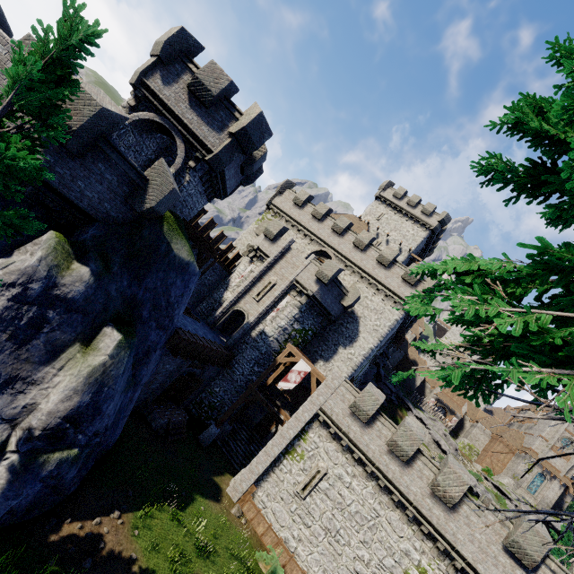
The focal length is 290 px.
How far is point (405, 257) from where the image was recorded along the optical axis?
1636 inches

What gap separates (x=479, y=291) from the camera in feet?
9.55

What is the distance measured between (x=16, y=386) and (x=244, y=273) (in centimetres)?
1913

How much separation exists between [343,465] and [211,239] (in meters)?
20.0

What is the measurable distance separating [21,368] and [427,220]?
45.9 metres

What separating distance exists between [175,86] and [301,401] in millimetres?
23885

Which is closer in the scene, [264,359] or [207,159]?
[207,159]

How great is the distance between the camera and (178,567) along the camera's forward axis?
11.8 m

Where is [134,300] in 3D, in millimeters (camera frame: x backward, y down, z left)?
(-12539, 607, 6642)

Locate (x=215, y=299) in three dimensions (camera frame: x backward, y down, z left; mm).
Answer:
(-27203, 1148, 6758)

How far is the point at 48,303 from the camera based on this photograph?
959 centimetres

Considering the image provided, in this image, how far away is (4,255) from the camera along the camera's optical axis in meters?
9.72

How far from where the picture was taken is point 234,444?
78.5 ft

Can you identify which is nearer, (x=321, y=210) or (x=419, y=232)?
(x=321, y=210)

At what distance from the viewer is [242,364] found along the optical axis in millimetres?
24500

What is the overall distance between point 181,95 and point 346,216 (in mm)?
33576

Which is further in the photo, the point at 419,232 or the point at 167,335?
the point at 419,232

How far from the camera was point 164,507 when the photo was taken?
14047 mm

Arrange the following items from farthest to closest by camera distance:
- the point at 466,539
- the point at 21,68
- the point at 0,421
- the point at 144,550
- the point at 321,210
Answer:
the point at 321,210, the point at 466,539, the point at 144,550, the point at 0,421, the point at 21,68

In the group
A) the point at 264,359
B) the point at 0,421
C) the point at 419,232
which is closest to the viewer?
the point at 0,421

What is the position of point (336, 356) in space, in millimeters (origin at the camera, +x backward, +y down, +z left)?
(-26891, 6513, -4664)

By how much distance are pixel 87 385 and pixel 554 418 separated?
12.5 m

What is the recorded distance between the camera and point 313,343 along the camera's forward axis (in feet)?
91.1
